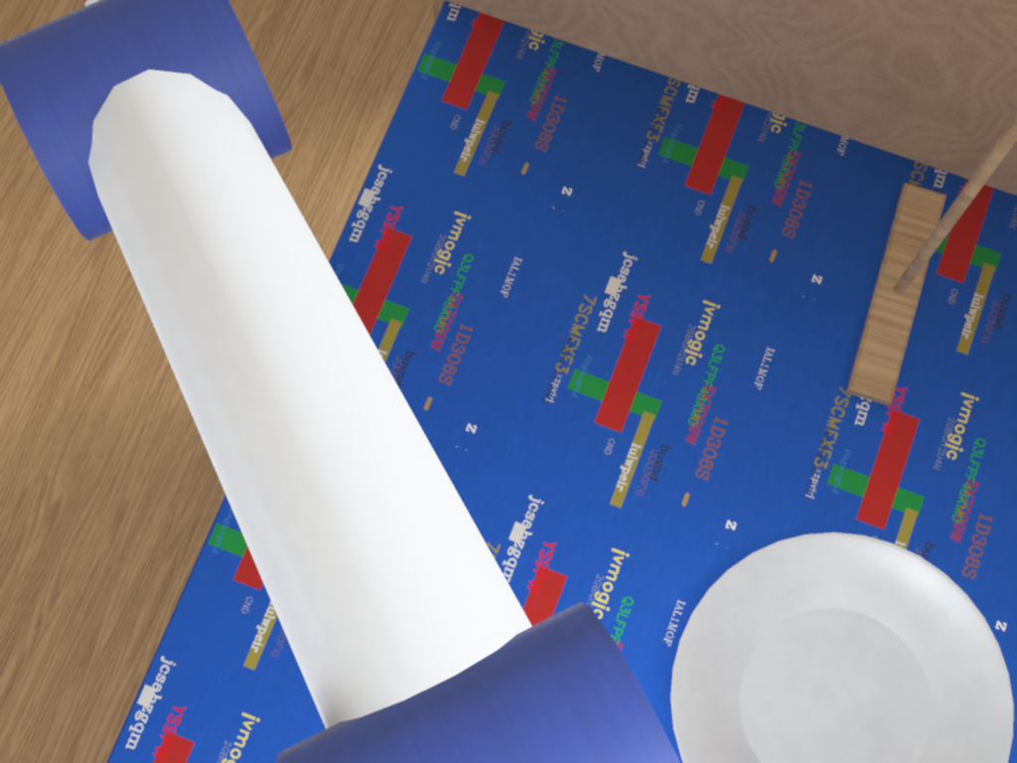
Prompt: Say the depth of the surface at <302, 388>. Give it in centimeters. No need to be exact.
Response: 53 centimetres

Prompt: When you look at this picture and think about how far things are from the camera, which would you say is nearer, the surface at <310, 718> or the surface at <350, 746>?
Response: the surface at <350, 746>

Prompt: Depth to the surface at <694, 288>, please. Give it in centimeters. No need to be exact.
Response: 106 centimetres

Prompt: From the camera's point of view, which is nearer: the surface at <705, 416> or the surface at <106, 263>?
Response: the surface at <705, 416>

Prompt: How far off is the surface at <610, 26> from whoever took this picture, in centimeters? No need to be exact.
Response: 107 centimetres

